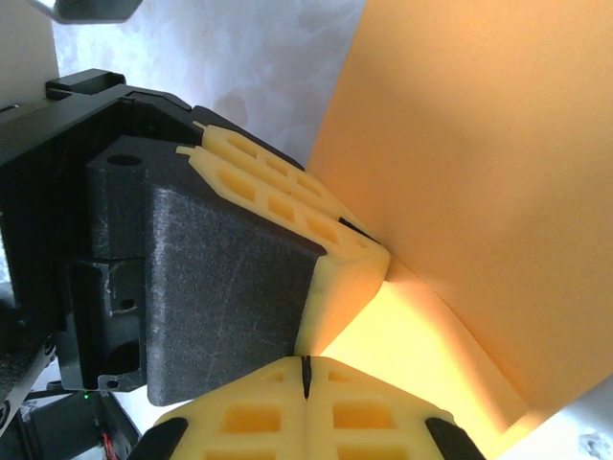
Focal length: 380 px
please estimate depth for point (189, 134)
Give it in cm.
approximately 9.8cm
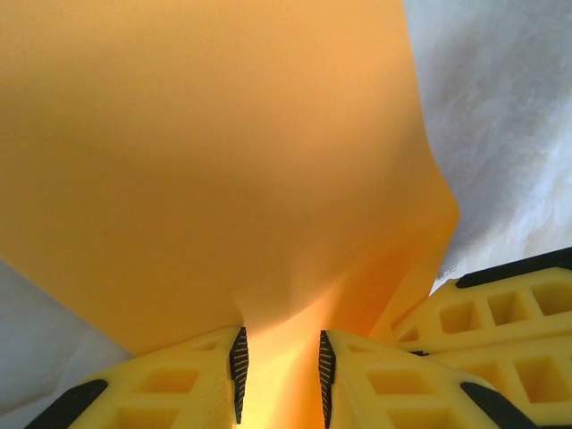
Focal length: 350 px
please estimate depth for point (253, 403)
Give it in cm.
approximately 10.4cm
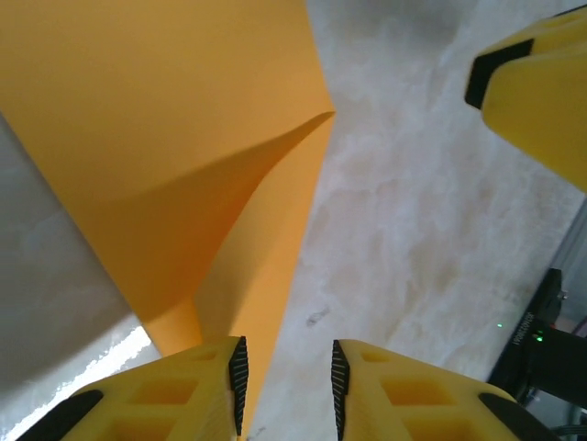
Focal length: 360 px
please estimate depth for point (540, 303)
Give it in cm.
approximately 37.5cm
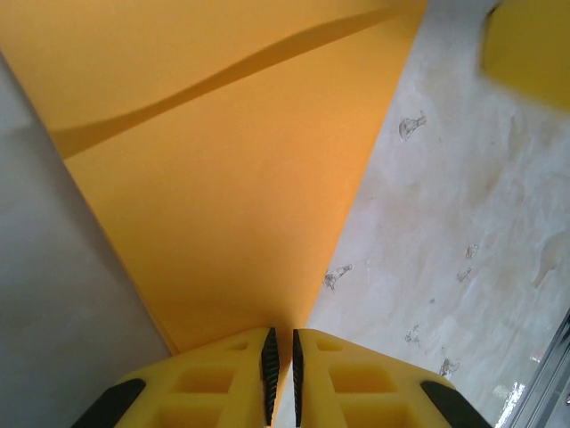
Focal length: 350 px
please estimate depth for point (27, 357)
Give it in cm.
approximately 6.2cm
